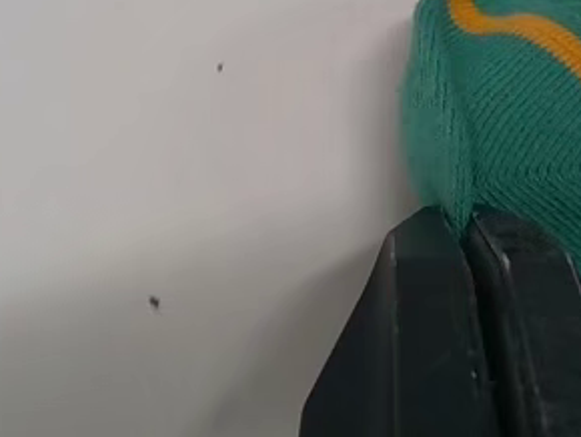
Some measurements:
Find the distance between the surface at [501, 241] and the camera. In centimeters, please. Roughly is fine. 8 cm
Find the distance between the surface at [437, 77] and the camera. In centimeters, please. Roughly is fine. 11 cm
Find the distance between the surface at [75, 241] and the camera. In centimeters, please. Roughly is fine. 10 cm
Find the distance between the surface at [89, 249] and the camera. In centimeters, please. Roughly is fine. 10 cm
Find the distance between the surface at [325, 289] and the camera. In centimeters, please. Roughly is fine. 11 cm
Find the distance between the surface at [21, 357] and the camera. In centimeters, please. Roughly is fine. 10 cm
